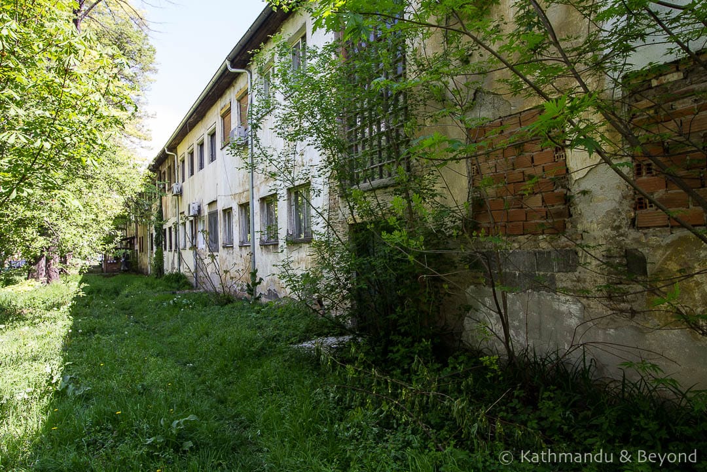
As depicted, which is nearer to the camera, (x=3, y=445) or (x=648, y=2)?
(x=648, y=2)

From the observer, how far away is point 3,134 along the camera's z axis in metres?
4.68

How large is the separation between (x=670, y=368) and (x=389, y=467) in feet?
6.63

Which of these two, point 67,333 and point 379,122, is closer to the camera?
point 379,122

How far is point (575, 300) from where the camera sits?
340 cm

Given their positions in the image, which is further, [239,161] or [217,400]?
[239,161]

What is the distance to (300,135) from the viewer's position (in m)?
4.93

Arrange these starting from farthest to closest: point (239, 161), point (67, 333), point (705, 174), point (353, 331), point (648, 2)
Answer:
point (239, 161)
point (67, 333)
point (353, 331)
point (705, 174)
point (648, 2)

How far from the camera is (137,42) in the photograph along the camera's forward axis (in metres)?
16.6

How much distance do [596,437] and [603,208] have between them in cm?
165

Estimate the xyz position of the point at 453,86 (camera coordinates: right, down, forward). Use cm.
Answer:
(105, -157, 438)

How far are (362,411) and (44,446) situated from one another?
237cm

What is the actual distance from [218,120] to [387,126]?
9.98 metres

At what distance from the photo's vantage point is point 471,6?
3.02 meters

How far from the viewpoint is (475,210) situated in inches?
166

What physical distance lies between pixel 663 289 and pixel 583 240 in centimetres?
64

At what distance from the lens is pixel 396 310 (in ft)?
13.9

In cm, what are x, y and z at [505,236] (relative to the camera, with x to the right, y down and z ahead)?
(145, 0, 396)

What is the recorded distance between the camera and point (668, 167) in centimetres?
273

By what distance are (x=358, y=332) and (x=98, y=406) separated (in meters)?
2.53

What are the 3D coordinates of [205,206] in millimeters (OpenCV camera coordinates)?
(-5116, -1028, 14359)

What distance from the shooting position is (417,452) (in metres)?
2.73

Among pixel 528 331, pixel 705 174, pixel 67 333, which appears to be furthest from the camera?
pixel 67 333
